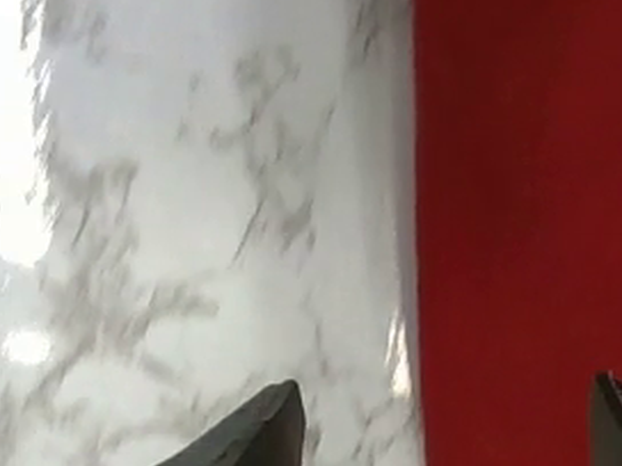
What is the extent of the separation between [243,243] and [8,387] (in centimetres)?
6.0

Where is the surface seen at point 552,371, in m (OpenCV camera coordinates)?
(0.056, 0.032, 0.201)

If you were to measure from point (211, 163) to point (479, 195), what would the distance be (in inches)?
2.14

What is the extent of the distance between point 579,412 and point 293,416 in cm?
9.5

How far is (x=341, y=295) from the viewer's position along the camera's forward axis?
19.8cm

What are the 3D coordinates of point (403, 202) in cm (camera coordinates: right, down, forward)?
(2.0, -0.6, 19.0)

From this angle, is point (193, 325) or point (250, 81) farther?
point (193, 325)

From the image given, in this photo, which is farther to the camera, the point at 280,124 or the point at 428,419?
the point at 428,419

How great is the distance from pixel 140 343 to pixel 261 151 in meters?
0.051

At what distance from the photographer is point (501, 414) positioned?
20.6 centimetres

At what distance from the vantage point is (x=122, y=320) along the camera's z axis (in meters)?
0.198

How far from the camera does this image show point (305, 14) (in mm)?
174

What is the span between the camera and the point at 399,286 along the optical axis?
19.9cm

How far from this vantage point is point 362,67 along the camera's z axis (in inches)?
7.01

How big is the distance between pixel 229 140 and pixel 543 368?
8.6 cm

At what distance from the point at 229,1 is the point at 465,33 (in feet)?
0.145

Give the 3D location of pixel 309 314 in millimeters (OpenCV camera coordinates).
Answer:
(0, 18, 200)

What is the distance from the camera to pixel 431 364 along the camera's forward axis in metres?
0.206

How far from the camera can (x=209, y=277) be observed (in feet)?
0.639

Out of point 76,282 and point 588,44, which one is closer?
point 588,44

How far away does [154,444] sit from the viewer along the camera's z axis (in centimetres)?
21.1
